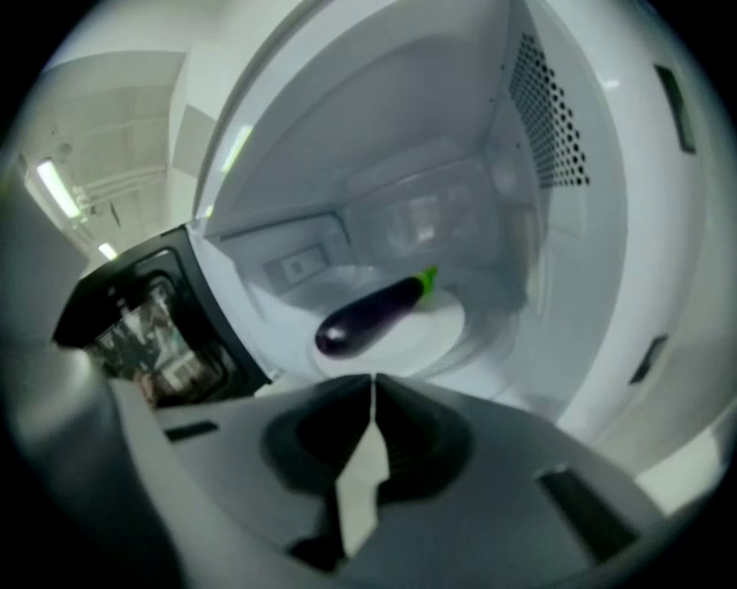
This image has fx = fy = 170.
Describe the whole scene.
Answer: A gripper is positioned in front of an open microwave with a pale interior. Inside, a dark purple eggplant with a green stem rests on a white plate. The microwave door is swung open to the left, and ceiling lights are visible in the background.
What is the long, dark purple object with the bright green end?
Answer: An eggplant, possibly a toy one
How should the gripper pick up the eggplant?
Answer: Grip it gently across its narrow width, near the middle.
how far away is the round white plate at (447, 335) from the camera in this shot
A rough figure will do. Tell me briefly.
Answer: Its depth is about 0.14 m.
